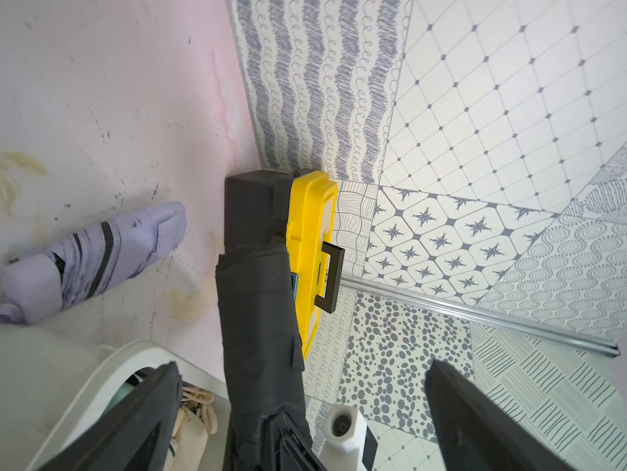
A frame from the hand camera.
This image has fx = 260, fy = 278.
**What's the distance to the lilac umbrella at (96, 261) from the camera position?
A: 224 millimeters B: 107 millimeters C: 469 millimeters**
A

**What's the distance to the spot at pixel (306, 42) from the camera position?
A: 420 millimeters B: 691 millimeters**
A

**What's the distance to the spot at pixel (91, 454) from the camera position?
A: 59 millimeters B: 13 millimeters C: 27 millimeters**
A

**What's the distance to the spot at pixel (147, 361) from the camera position?
A: 159 millimeters B: 304 millimeters C: 581 millimeters**
A

**What's the distance to the spot at pixel (475, 98) from the camera position?
A: 211 millimeters B: 107 millimeters C: 55 millimeters D: 416 millimeters**
D

**What's the distance to the spot at pixel (70, 277) from the camera position?
A: 404 millimeters B: 208 millimeters**
B

**Guess how far the spot at pixel (52, 294) is from the lens.
A: 201 millimeters B: 142 millimeters**
A

